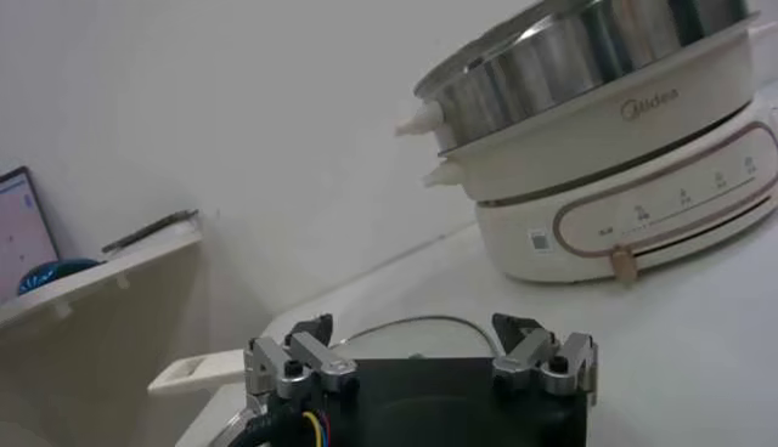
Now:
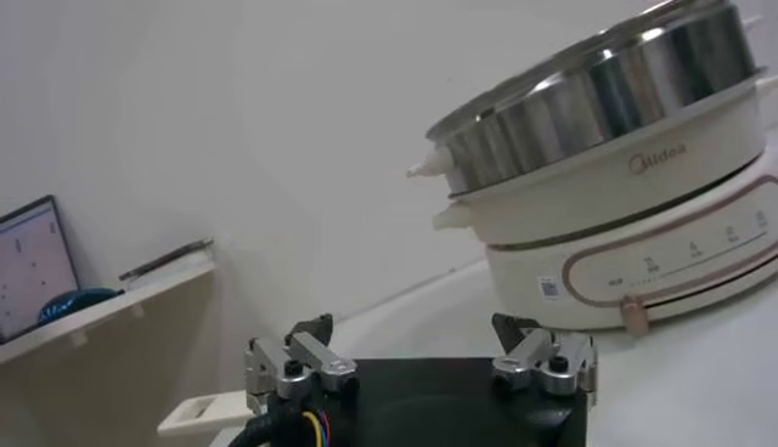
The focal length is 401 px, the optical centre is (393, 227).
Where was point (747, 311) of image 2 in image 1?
[732, 256]
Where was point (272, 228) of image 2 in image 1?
[259, 197]
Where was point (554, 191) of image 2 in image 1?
[546, 140]
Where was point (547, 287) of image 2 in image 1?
[537, 240]
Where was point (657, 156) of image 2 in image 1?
[649, 101]
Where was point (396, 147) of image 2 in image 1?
[384, 112]
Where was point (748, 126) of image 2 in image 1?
[740, 71]
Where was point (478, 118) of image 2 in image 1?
[466, 70]
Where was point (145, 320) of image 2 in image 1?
[130, 290]
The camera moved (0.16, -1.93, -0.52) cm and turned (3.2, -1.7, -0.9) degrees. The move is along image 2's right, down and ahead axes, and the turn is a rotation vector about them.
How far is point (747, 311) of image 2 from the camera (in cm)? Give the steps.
Match in image 1: (732, 256)
Lens distortion: small
Without the rotation = (732, 256) rotated by (-3.2, 1.7, 0.9) degrees = (754, 285)
Parallax in y = 285 - 311 = -26 px
Pixels from centre = 285 - 227 = 58 px
Depth = (focal length * move down - pixels from centre * move ahead) / parallax = (401 * (-1.93) - 58 * (-0.52)) / (-26) = (-773.93 - (-30.16)) / (-26) = -743.77 / (-26) = 28.6 cm
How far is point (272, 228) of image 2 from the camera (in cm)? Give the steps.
Match in image 1: (259, 197)
Lens distortion: small
Without the rotation = (259, 197) rotated by (-3.2, 1.7, 0.9) degrees = (273, 218)
Parallax in y = 218 - 228 = -10 px
Pixels from centre = 218 - 227 = -9 px
Depth = (focal length * move down - pixels from centre * move ahead) / parallax = (401 * (-1.93) - (-9) * (-0.52)) / (-10) = (-773.93 - 4.68) / (-10) = -778.61 / (-10) = 77.9 cm
